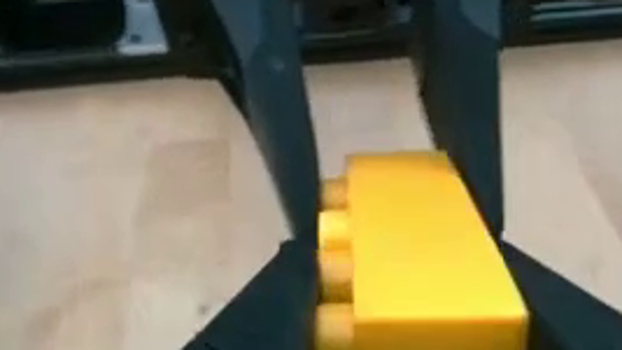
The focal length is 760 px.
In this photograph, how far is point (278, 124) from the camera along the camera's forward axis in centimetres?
13.3

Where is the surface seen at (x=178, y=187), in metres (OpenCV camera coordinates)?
(-0.070, 0.006, 0.404)

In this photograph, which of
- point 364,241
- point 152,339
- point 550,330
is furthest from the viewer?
point 152,339

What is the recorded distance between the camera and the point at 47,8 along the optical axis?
195mm

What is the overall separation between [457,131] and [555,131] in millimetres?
314

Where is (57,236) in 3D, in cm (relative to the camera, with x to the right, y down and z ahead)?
(-12.7, 3.1, 38.2)

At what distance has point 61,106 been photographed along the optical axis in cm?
46.5

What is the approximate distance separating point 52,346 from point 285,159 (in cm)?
24.2

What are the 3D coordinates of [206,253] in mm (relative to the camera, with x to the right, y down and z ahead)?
(-50, 37, 368)

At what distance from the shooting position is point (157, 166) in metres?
0.418

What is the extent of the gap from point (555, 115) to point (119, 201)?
0.249m

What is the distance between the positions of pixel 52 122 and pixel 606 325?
421 mm

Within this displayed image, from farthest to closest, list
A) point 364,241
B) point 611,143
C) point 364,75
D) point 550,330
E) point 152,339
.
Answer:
point 364,75
point 611,143
point 152,339
point 364,241
point 550,330

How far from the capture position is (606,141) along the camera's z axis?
0.414 meters

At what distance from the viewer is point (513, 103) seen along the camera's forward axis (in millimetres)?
444

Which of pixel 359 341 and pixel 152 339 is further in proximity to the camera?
pixel 152 339

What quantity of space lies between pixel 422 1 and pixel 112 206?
0.917 feet

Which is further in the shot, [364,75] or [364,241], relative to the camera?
[364,75]

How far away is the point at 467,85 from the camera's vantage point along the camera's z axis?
134mm

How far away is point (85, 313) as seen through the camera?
1.132 ft

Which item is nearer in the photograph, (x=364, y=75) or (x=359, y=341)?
(x=359, y=341)

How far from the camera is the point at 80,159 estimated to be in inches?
16.81

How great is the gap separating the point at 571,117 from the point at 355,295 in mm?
378
